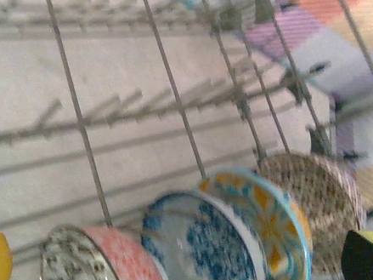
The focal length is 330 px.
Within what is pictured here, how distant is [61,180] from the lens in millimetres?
303

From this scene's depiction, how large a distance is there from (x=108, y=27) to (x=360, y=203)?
1.030ft

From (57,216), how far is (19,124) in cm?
9.1

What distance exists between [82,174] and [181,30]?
234mm

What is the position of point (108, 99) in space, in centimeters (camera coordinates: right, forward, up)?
(-8.4, 35.4, 4.4)

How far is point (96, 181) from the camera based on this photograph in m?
0.32

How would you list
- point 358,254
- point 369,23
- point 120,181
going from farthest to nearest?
1. point 369,23
2. point 120,181
3. point 358,254

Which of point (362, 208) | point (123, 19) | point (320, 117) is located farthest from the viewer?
point (320, 117)

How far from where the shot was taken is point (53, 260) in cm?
26.1

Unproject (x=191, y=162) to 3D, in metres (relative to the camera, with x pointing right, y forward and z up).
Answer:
(0.005, 0.382, -0.026)

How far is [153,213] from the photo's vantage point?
0.29 m

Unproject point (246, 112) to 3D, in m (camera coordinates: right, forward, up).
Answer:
(0.072, 0.405, 0.033)

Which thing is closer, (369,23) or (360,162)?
(369,23)

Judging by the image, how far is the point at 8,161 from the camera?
28.5cm

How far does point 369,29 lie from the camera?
0.48 meters

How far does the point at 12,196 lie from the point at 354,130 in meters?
0.55

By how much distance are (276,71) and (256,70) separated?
0.311 feet

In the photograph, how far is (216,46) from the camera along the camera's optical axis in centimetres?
46.4

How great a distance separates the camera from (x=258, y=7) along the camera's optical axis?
42.9 centimetres

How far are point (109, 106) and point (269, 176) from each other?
18.0 centimetres

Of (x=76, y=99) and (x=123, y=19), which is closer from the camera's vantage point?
(x=76, y=99)

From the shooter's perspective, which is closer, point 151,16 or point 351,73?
point 151,16

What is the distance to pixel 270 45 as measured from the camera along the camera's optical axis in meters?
0.53
